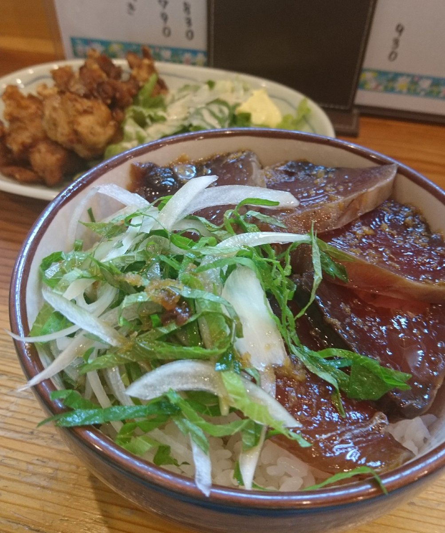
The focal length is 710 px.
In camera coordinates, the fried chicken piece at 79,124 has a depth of 40 centimeters.
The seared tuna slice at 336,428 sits 22 centimeters from the camera.
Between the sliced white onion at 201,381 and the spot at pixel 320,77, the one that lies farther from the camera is the spot at pixel 320,77.
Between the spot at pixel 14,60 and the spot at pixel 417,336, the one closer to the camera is the spot at pixel 417,336.
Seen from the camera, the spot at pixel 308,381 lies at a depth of 22 centimeters.
